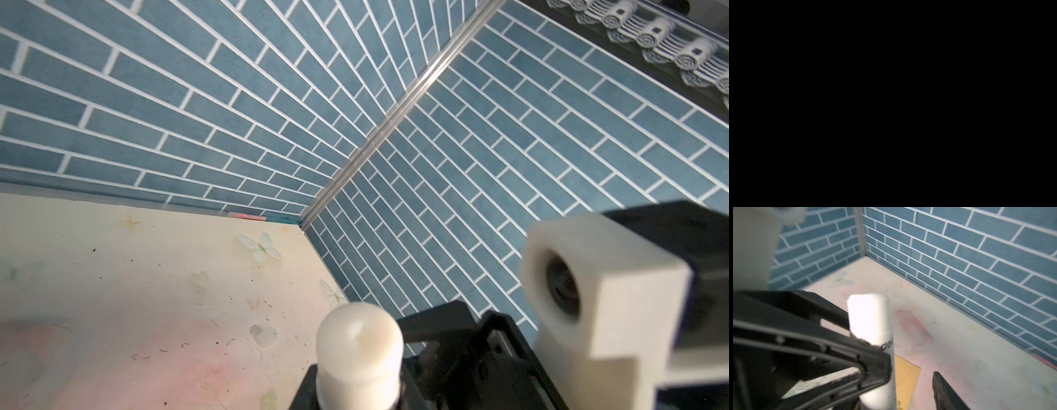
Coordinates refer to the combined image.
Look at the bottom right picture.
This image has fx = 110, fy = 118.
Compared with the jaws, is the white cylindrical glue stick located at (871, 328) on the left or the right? left
